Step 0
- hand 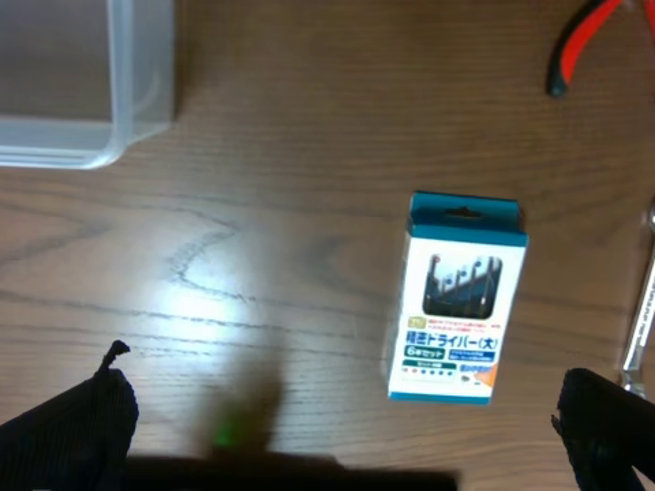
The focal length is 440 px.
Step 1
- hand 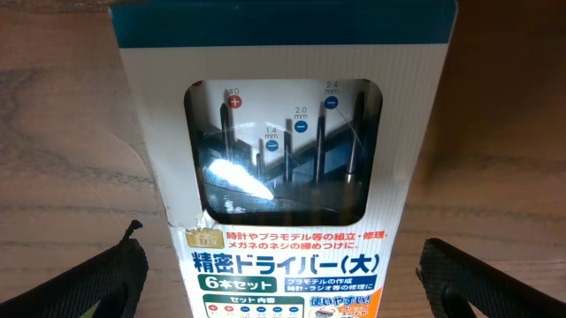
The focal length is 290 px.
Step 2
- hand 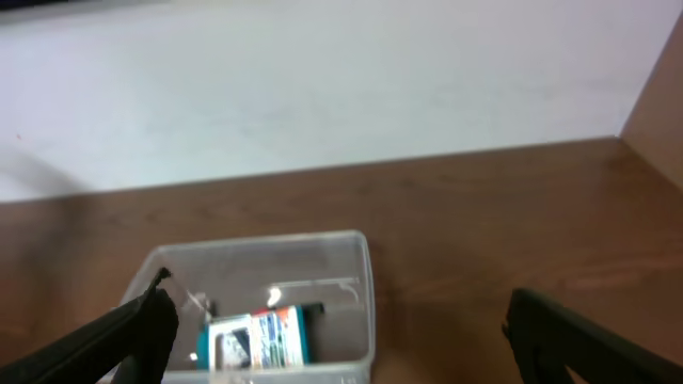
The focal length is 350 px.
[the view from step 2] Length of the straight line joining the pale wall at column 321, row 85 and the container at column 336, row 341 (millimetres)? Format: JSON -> {"estimate_mm": 437}
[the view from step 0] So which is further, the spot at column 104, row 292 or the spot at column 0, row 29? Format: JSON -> {"estimate": "spot at column 104, row 292"}
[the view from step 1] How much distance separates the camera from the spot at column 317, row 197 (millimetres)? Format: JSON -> {"estimate_mm": 90}
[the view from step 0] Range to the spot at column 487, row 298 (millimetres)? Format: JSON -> {"estimate_mm": 292}
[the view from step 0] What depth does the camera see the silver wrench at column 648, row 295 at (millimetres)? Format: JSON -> {"estimate_mm": 307}
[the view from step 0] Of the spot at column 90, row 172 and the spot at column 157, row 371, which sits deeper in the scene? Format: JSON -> {"estimate": "spot at column 157, row 371"}
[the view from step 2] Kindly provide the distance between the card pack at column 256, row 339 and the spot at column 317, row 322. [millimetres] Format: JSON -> {"estimate_mm": 92}
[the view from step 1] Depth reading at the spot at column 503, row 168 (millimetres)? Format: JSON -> {"estimate_mm": 106}
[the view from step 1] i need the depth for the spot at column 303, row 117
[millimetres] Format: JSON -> {"estimate_mm": 86}
